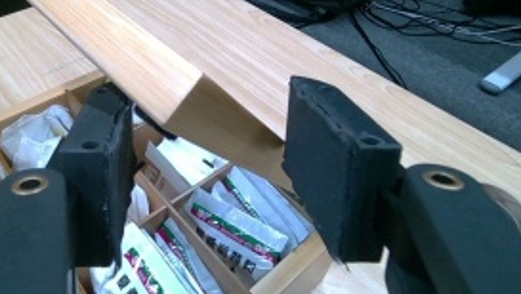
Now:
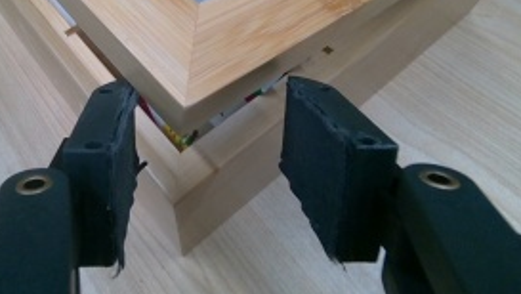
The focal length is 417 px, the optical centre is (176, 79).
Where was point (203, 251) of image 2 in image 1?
out of view
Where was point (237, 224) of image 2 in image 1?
out of view
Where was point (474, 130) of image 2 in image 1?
out of view
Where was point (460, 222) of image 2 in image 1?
on the gripper
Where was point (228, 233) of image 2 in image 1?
out of view
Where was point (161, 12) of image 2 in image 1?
out of view
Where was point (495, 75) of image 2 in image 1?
out of view
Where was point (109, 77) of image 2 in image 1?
out of view
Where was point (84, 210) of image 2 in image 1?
on the gripper
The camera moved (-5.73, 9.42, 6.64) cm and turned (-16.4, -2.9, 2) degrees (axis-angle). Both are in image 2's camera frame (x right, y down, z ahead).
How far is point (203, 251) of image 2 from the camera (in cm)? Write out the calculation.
Match in image 1: out of view, so can't triangulate
Depth ≈ 18.5 cm
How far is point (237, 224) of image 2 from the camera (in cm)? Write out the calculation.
Match in image 1: out of view, so can't triangulate
Depth ≈ 19.1 cm
